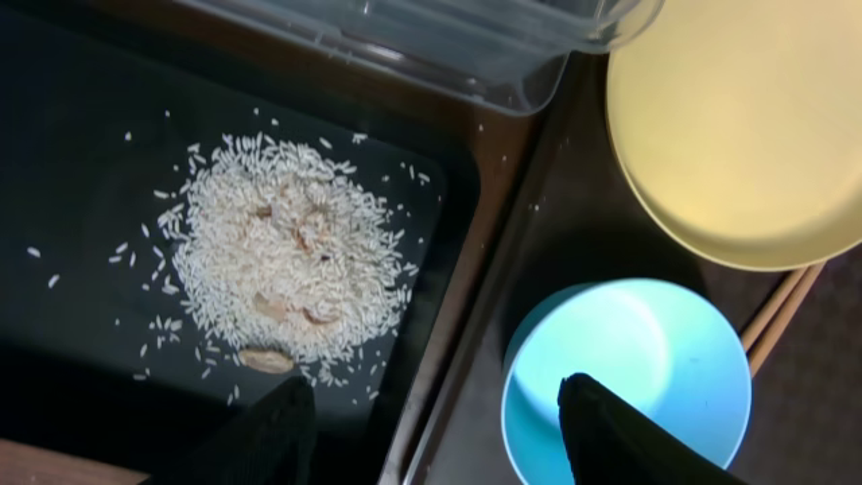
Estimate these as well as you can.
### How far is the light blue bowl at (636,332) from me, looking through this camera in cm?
24.2 centimetres.

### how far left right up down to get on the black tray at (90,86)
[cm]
16.5 centimetres to the left, then 4.8 centimetres up.

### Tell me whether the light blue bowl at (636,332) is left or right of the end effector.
Right.

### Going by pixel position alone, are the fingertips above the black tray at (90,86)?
No.

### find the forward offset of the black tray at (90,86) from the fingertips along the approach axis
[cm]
14.9 centimetres.

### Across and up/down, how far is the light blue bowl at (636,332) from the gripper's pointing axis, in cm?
11.3 centimetres to the right, then 7.9 centimetres down.

